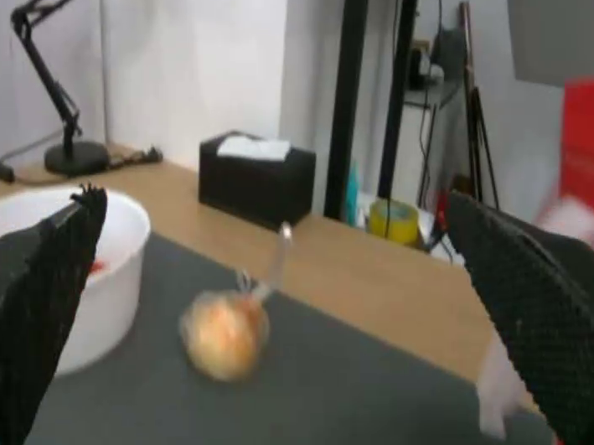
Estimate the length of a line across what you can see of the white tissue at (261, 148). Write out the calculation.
Physical size ≈ 13.2 cm
Edge pixels: (220, 145), (288, 151)
Apparent size = √((288 − 220)² + (151 − 145)²) = 68 px
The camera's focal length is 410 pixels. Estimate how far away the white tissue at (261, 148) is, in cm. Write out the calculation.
Distance = focal length × physical size / apparent size = 410 × 13.2 / 68 = 79.6 cm
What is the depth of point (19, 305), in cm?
8.0
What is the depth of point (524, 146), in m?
2.449
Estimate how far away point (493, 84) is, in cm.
247.4
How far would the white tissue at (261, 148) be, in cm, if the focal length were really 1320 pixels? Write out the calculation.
Distance = focal length × physical size / apparent size = 1320 × 13.2 / 68 = 256.2 cm
